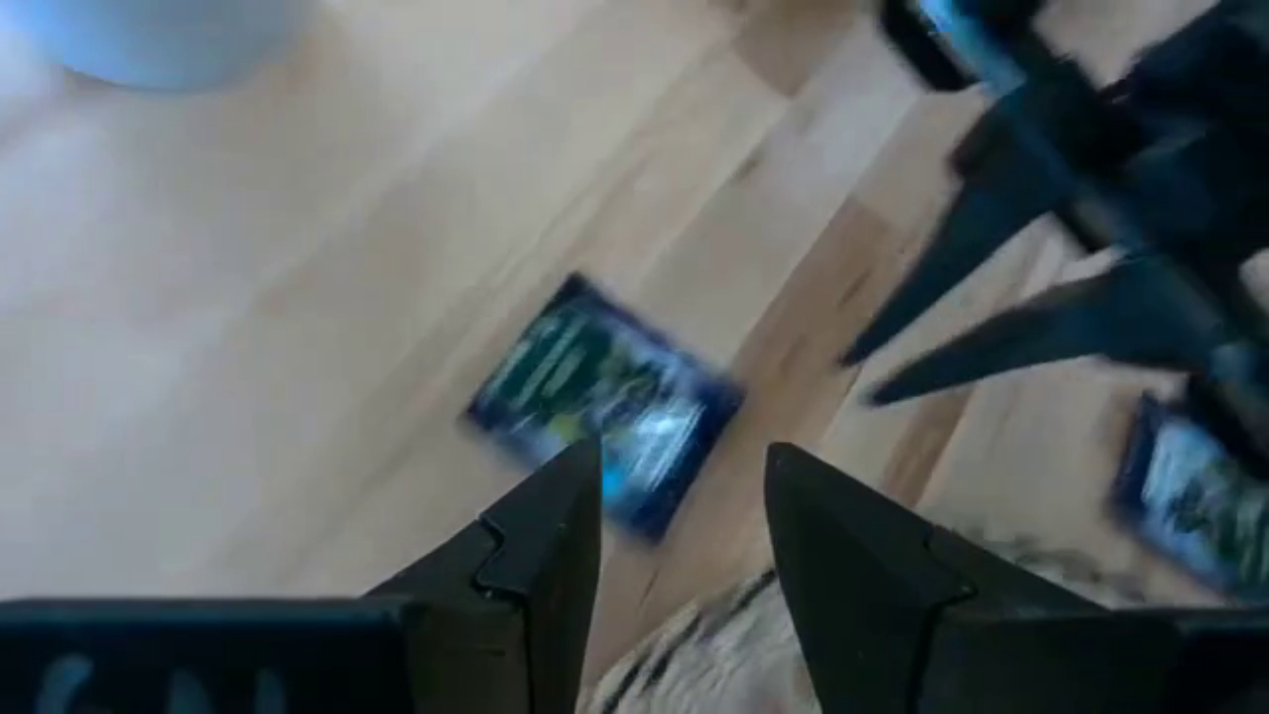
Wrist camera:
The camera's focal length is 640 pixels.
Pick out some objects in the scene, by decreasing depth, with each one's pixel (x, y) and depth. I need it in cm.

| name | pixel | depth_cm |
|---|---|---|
| dark blue snack packet | [585, 367] | 22.2 |
| striped beige cloth | [736, 651] | 20.3 |

